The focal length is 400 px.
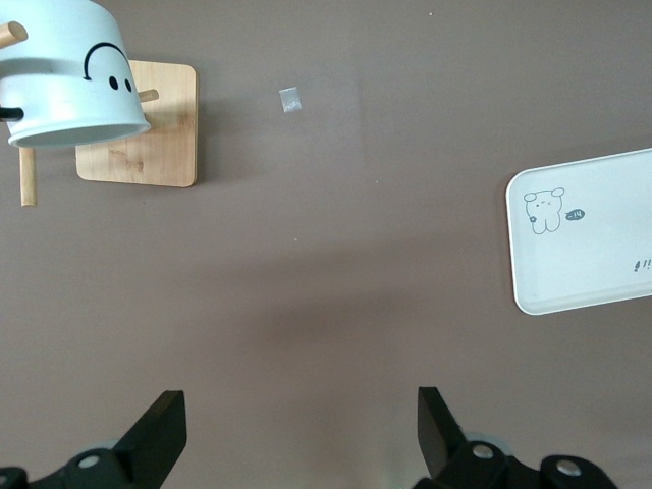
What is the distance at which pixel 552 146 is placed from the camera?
0.552m

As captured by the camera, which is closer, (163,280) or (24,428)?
(163,280)

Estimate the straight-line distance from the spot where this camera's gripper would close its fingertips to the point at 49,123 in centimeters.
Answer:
24.7

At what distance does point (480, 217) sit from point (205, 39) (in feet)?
1.475

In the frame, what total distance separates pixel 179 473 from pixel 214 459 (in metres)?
0.063

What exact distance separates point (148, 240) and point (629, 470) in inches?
33.60

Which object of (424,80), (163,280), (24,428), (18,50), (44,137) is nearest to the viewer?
(18,50)

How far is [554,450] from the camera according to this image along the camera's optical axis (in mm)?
643

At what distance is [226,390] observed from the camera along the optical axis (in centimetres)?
61.3

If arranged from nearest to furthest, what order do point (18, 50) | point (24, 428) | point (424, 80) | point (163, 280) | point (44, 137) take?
1. point (18, 50)
2. point (44, 137)
3. point (424, 80)
4. point (163, 280)
5. point (24, 428)

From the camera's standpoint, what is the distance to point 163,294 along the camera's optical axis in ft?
1.910

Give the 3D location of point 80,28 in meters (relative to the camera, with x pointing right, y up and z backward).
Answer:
(-0.167, 0.149, -0.264)

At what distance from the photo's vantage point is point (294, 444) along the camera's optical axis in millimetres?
633

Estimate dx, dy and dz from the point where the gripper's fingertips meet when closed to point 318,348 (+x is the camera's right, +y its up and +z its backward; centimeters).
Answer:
(-0.6, -9.0, -43.8)

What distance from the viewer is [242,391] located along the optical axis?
614 mm

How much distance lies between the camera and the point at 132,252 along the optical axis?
0.570m

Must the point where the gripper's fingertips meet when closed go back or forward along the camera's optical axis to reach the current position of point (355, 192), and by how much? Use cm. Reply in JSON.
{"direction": "forward", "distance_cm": 39.5}

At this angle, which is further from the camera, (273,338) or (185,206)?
(273,338)

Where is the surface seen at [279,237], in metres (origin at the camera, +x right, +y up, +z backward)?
(-0.071, 0.016, -0.569)

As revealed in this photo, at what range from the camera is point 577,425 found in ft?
2.085

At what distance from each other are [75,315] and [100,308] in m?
0.039

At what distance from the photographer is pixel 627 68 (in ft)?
1.752

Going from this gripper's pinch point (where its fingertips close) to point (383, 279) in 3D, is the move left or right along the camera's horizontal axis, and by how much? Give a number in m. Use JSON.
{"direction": "right", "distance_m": 0.090}

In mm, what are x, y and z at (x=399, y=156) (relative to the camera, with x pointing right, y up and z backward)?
(99, 129, -551)

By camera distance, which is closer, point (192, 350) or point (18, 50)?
point (18, 50)

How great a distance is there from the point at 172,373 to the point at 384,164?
448 mm

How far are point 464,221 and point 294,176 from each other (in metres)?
0.251
